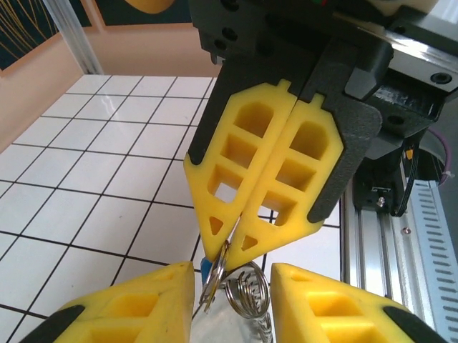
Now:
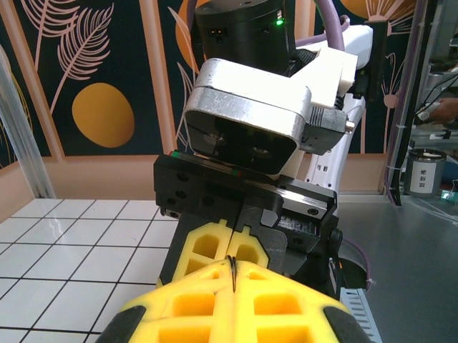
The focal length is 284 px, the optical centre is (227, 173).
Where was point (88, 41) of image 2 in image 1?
out of view
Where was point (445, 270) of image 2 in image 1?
out of view
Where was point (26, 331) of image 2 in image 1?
[99, 196]
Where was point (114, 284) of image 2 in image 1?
[170, 160]
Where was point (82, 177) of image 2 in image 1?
[127, 51]
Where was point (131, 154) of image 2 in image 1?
[176, 22]
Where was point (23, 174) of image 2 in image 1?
[68, 47]
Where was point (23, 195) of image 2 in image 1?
[72, 71]
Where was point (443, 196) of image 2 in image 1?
out of view
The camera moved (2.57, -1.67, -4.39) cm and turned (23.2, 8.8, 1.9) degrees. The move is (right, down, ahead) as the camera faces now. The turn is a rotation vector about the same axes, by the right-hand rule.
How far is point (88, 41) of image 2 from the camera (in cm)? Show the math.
Match in image 1: out of view, so can't triangulate
Depth by eye ≈ 69.0 cm
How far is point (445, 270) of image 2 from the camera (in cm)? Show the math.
Match in image 1: out of view, so can't triangulate
Depth by eye ≈ 51.2 cm
